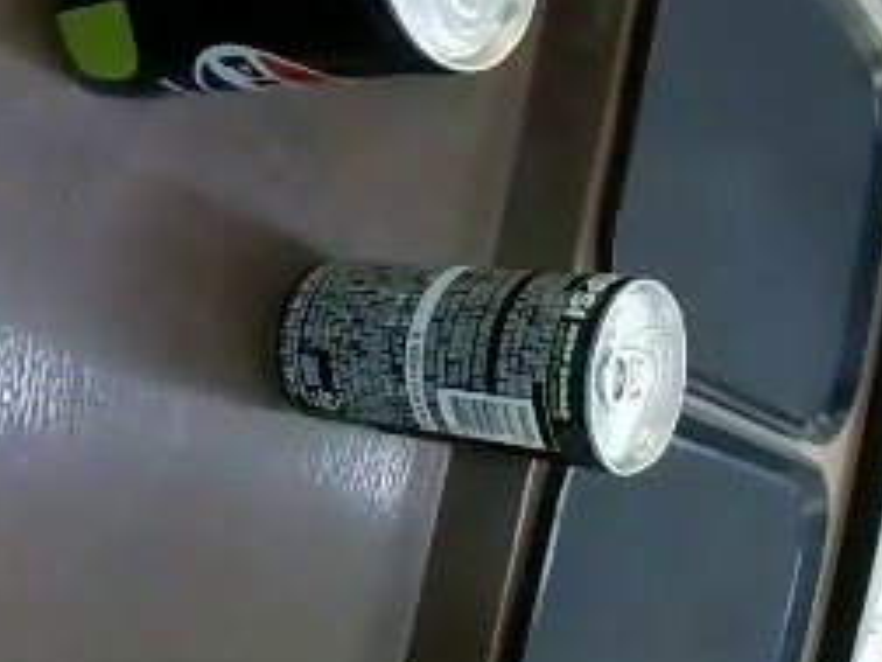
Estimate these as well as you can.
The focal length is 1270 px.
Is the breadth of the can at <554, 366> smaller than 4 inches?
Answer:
Yes
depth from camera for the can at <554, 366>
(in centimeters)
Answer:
31.1 centimeters
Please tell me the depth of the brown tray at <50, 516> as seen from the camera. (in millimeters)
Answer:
332 millimeters
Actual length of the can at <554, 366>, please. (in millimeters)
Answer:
118 millimeters
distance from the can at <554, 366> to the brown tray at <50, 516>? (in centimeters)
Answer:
13.9 centimeters
